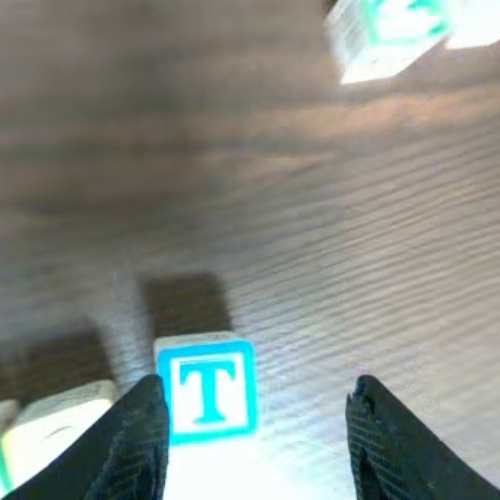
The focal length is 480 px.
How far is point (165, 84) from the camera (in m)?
0.186
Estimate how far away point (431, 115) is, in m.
0.215
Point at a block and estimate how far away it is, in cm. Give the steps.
Pixel: (62, 416)
Opposite edges: (6, 462), (102, 380)
Size in pixels = sqrt((102 - 6)^2 + (462 - 380)^2) = 126 px
Physical size ≈ 3.8 cm
Depth = focal length * physical size / size in pixels = 480 * 3.8 / 126 = 14.5 cm
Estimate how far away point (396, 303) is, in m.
0.201
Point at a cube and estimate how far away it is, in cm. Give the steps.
Pixel: (387, 19)
Opposite edges: (330, 36), (443, 4)
Size in pixels = sqrt((443 - 330)^2 + (36 - 4)^2) = 117 px
Physical size ≈ 4.5 cm
Depth = focal length * physical size / size in pixels = 480 * 4.5 / 117 = 18.5 cm
